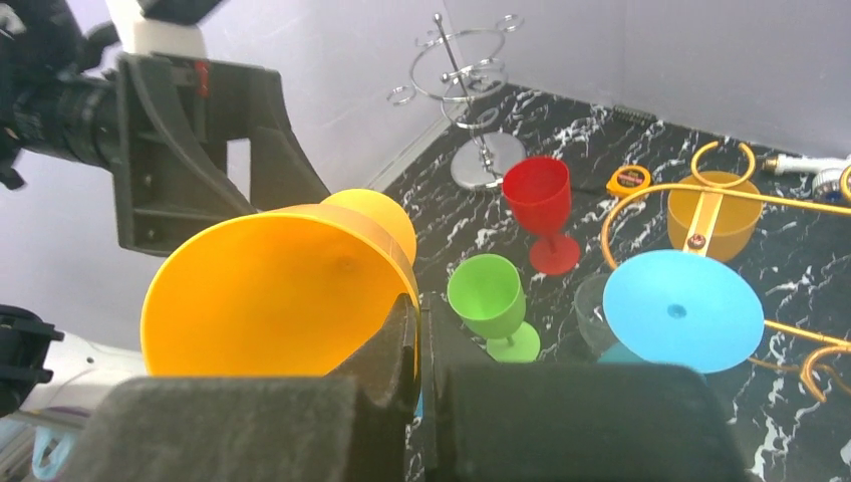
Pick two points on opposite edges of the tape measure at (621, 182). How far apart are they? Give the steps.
True size: about 6.8 cm
Edge pixels: (606, 189), (648, 170)
Size in pixels = sqrt((648 - 606)^2 + (189 - 170)^2) = 46 px
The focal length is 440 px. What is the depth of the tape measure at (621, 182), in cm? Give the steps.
Distance from the camera = focal length * true size / size in pixels = 440 * 6.8 / 46 = 65.0 cm
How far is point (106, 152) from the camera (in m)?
0.258
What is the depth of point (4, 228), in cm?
58.7
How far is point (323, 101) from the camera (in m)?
0.829
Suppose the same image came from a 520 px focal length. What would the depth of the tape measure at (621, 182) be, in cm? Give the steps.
Distance from the camera = focal length * true size / size in pixels = 520 * 6.8 / 46 = 76.9 cm
